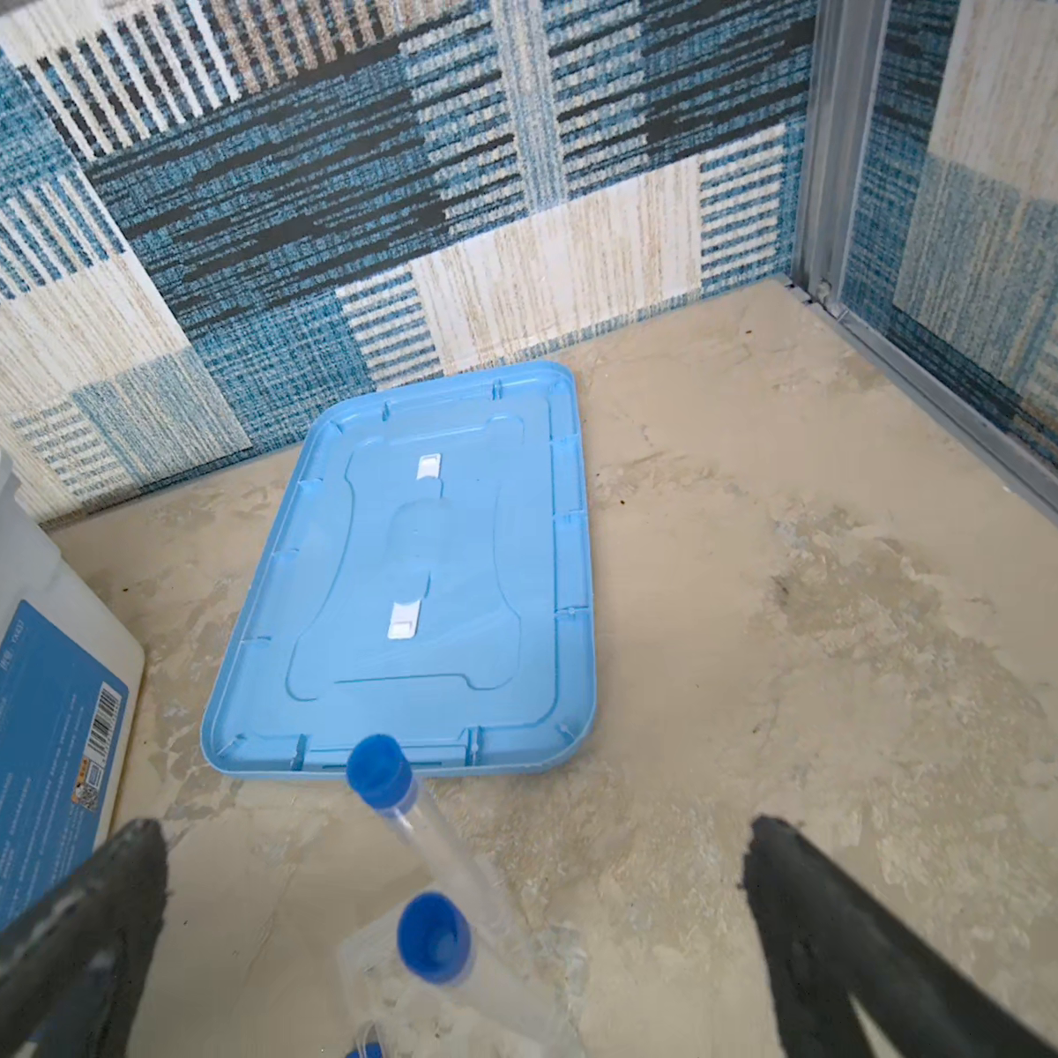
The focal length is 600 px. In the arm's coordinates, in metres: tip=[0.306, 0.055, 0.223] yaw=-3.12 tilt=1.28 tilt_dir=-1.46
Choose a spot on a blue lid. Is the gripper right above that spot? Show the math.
Blue lid: at (416, 626)
Where the gripper would land: (603, 1053)
Error right in the picture ≈ -0.082 m
Error up in the picture ≈ 0.203 m
Picture right, in the arm's axes = (cos(yaw), sin(yaw)) = (cos(-3.12), sin(-3.12)) = (-1.000, -0.022)
Picture up, in the arm's axes = (-sin(yaw), cos(yaw)) = (0.022, -1.000)
Move = error right × picture right + error up × picture up = -0.082 × (-1.000, -0.022) + 0.203 × (0.022, -1.000) = (0.086, -0.201) m
Target = tip + move = (0.306, 0.055) + (0.086, -0.201) = (0.392, -0.146) m
Distance to move = √(0.086² + (-0.201)²) = 0.219 m
Lined up (within 0.02 m)? 0.219 ≥ 0.02, so no
